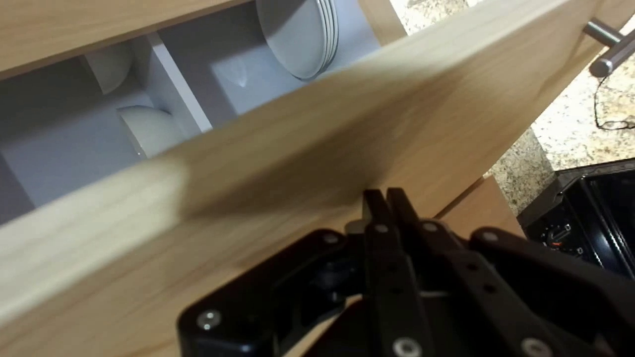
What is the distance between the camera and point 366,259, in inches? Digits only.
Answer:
4.1
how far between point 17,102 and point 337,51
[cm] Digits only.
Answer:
54.9
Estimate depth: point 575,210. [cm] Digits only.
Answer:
99.8
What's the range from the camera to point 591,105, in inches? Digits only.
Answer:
38.8
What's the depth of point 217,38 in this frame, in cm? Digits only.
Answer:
76.0
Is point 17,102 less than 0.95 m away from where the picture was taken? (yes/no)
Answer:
Yes.
